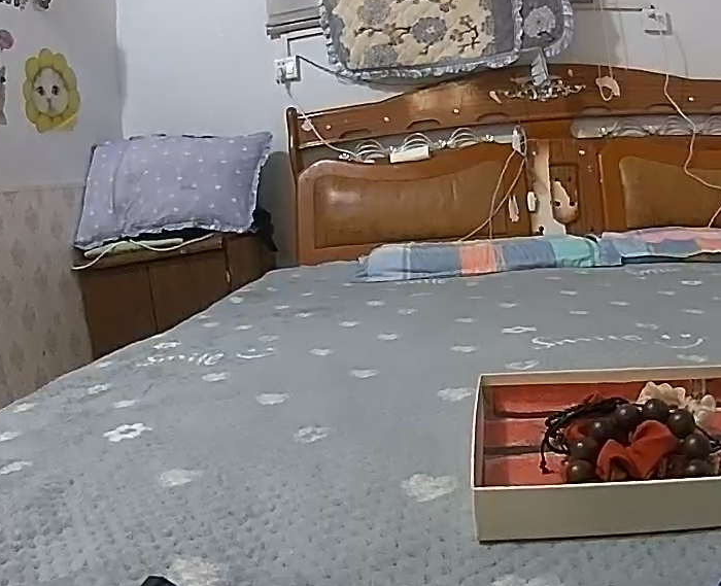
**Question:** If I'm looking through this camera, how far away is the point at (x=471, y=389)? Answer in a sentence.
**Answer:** From the lens, the point at (x=471, y=389) is about 66cm away.

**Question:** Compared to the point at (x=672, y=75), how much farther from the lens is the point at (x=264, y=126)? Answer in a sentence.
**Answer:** The additional distance from the camera to the point at (x=264, y=126), beyond the point at (x=672, y=75), is 35cm.

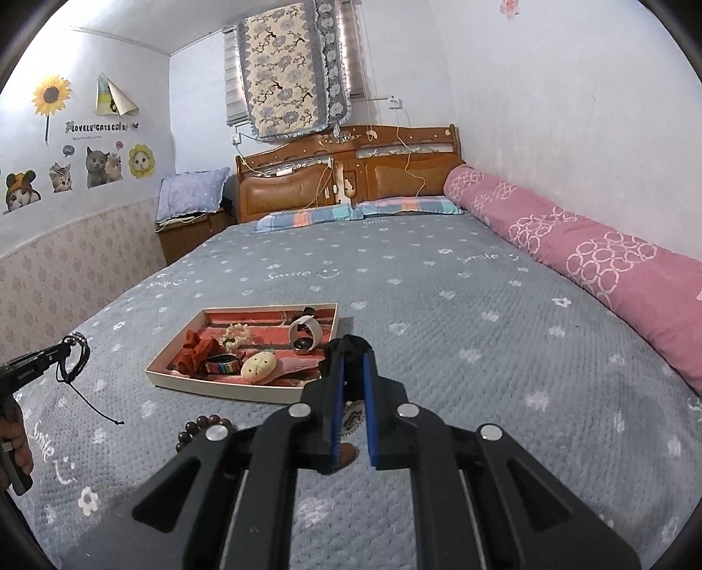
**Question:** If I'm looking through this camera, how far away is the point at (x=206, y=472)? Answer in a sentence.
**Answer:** From the lens, the point at (x=206, y=472) is about 4cm away.

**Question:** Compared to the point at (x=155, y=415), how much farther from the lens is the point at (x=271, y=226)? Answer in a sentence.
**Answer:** The additional distance from the camera to the point at (x=271, y=226), beyond the point at (x=155, y=415), is 127cm.

